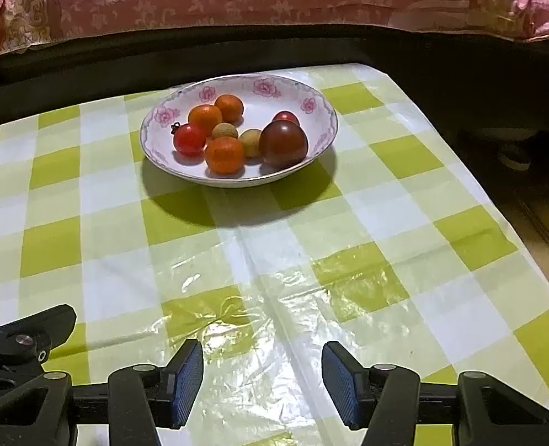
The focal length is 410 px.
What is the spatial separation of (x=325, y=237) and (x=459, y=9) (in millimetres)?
416

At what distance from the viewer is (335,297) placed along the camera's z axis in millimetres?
280

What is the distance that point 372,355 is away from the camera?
0.247 meters

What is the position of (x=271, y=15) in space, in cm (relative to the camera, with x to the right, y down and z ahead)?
(-0.3, -25.9, 46.5)

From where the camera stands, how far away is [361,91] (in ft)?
1.532

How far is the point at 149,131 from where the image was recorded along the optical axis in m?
0.377

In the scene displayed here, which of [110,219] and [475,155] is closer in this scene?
[110,219]

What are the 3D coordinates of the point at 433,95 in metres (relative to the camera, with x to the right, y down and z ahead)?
(0.240, -0.194, 0.564)

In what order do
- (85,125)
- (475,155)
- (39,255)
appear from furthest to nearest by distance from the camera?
(475,155) → (85,125) → (39,255)

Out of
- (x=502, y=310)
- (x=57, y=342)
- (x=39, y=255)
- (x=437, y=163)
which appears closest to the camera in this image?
(x=57, y=342)

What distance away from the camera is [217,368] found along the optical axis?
0.243 metres

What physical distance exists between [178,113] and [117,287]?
21.0cm

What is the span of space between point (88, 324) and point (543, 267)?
74.7 cm

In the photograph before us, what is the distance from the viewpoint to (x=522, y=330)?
25.0 cm

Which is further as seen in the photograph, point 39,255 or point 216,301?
point 39,255

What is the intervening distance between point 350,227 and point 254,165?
0.107 meters

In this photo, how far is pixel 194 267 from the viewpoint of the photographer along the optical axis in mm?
299

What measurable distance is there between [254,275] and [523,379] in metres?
0.207

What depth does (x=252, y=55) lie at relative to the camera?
1.585 feet

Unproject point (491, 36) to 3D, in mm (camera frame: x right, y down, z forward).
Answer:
(328, -287, 512)

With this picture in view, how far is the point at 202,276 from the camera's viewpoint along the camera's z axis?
0.295 m

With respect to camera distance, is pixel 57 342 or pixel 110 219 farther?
pixel 110 219

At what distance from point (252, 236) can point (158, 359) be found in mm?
122
